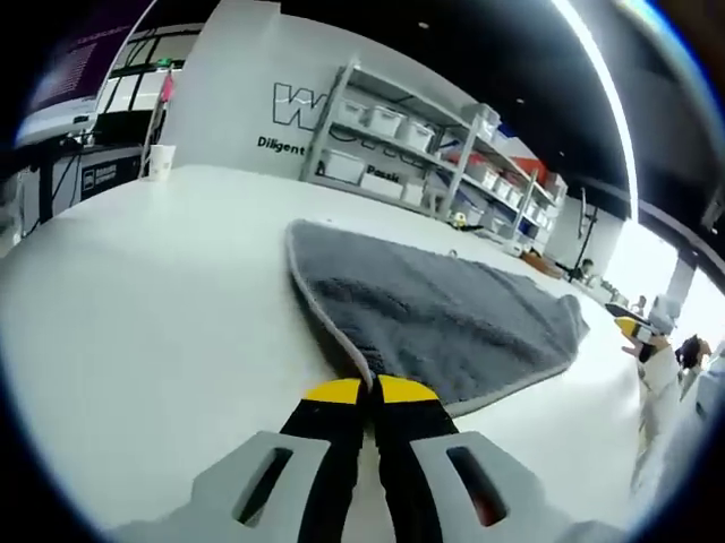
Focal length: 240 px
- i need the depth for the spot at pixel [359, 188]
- approx. 219.3 centimeters
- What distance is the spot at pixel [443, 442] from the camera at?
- approx. 5.9 centimeters
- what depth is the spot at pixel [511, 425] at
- approx. 11.5 centimeters
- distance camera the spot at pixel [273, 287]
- approx. 18.5 centimeters
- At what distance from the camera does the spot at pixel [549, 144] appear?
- approx. 273.5 centimeters
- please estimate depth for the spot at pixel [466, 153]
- approx. 224.0 centimeters
